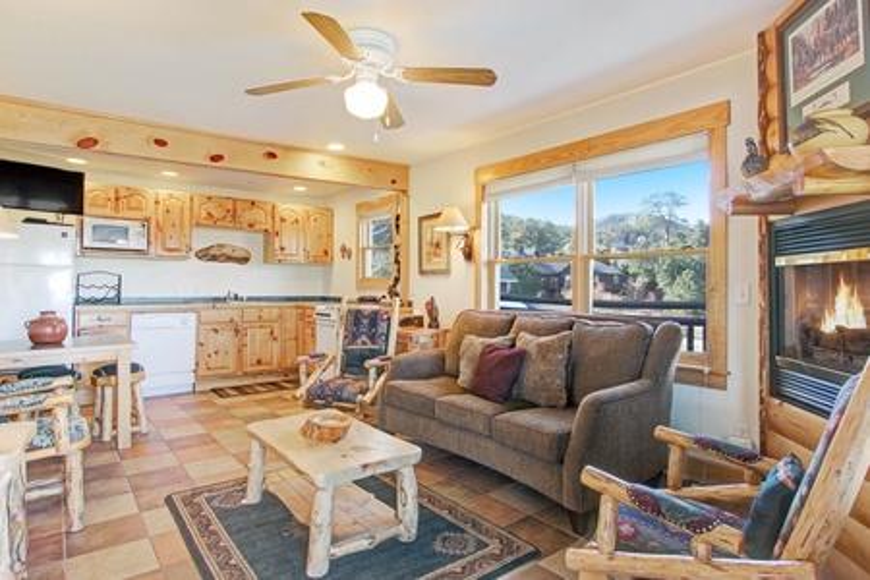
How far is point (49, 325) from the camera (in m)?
3.168
